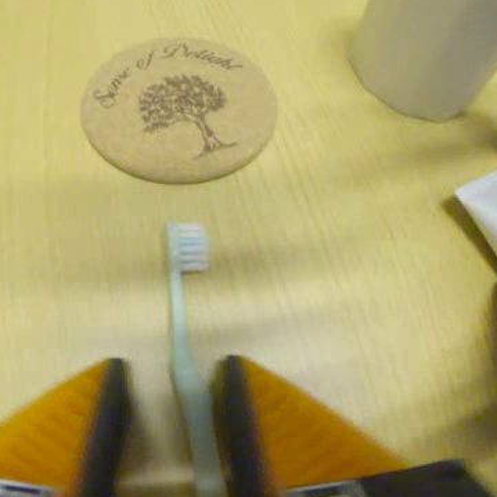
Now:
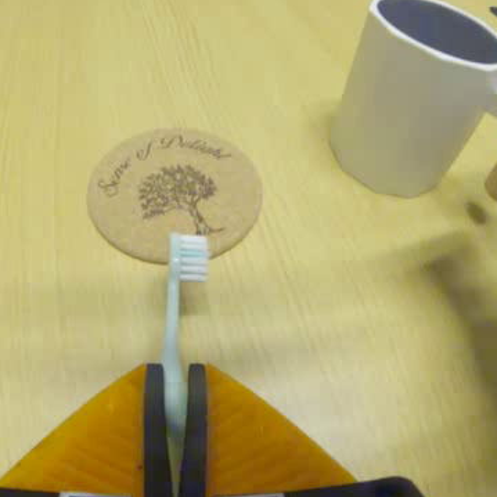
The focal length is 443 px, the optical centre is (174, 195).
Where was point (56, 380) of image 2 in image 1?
[42, 316]
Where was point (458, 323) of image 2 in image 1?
[488, 262]
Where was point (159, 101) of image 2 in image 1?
[162, 13]
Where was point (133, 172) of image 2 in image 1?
[133, 82]
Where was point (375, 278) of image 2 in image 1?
[401, 206]
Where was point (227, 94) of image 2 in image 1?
[236, 8]
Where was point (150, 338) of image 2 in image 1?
[150, 266]
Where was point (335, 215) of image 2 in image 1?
[357, 135]
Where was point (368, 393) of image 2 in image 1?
[396, 335]
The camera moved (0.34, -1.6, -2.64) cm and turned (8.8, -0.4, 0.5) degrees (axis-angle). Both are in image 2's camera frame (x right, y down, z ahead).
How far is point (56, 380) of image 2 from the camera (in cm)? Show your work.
Same point in image 1: (42, 316)
Lens distortion: too large to triangulate
Depth by eye ≈ 18.4 cm
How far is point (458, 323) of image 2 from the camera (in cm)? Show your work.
Same point in image 1: (488, 262)
Lens distortion: too large to triangulate
Depth by eye ≈ 19.3 cm
